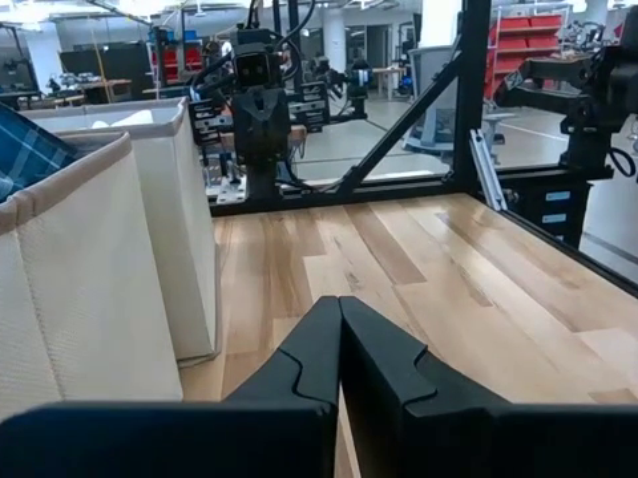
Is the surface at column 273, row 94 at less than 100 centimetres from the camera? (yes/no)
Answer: yes
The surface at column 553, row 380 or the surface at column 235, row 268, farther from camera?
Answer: the surface at column 235, row 268
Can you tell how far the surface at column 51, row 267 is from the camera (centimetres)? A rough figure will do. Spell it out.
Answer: fifteen centimetres
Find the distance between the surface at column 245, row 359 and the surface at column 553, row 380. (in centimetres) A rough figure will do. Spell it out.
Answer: twenty-five centimetres
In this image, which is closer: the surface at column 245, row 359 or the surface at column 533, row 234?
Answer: the surface at column 245, row 359
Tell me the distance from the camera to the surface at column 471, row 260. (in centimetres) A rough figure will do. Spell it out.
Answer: fifty-four centimetres
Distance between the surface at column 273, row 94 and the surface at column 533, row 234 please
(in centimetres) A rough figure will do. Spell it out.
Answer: forty centimetres
